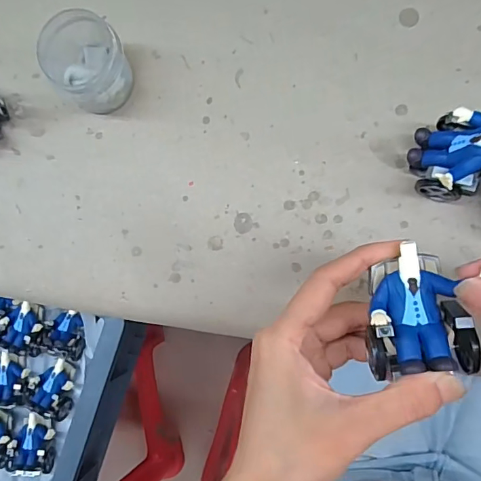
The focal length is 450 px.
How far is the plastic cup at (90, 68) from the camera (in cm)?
31.1
